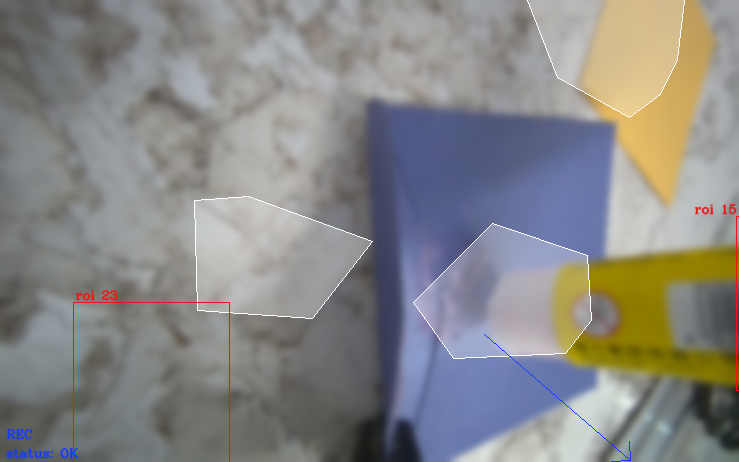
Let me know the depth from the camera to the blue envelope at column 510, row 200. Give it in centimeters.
Approx. 10.6 centimetres
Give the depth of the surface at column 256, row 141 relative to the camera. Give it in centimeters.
Approx. 7.7 centimetres
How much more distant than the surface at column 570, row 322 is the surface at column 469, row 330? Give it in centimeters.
Approx. 2.8 centimetres
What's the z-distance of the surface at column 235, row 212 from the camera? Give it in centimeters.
Approx. 7.5 centimetres
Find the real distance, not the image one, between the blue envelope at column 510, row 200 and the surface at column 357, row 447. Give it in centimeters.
Approx. 8.3 centimetres
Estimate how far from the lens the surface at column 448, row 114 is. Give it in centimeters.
Approx. 9.5 centimetres
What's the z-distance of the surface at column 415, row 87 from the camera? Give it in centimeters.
Approx. 9.7 centimetres
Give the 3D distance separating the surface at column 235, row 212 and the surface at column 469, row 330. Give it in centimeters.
Approx. 7.5 centimetres
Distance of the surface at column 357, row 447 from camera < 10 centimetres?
Yep
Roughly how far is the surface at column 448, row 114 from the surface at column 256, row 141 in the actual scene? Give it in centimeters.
Approx. 5.4 centimetres
